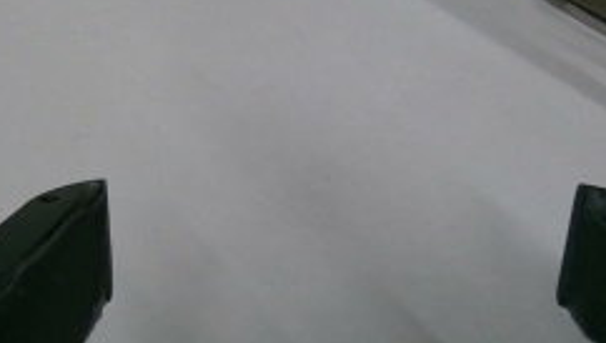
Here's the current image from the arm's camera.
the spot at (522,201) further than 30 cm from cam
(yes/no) No
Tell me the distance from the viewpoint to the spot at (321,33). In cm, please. 18.5 cm
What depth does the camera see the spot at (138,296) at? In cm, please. 12.8 cm
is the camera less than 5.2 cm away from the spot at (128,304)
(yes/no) No
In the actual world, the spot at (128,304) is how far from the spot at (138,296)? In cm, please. 0.3 cm
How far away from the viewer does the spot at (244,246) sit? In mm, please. 137 mm
